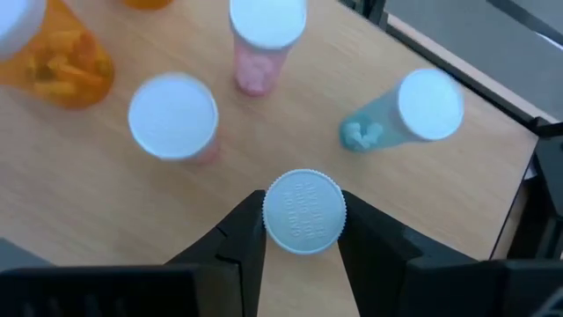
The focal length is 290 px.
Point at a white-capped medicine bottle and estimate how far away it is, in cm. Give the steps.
Position in the image: (304, 211)
Opposite edges: (304, 169), (304, 254)
Apparent span = 254 - 169 = 85 px
Actual span: about 2.4 cm
Distance from the camera = focal length * actual span / apparent span = 290 * 2.4 / 85 = 8.2 cm
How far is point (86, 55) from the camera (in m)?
0.133
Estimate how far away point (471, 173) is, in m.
0.171
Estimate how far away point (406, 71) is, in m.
0.171
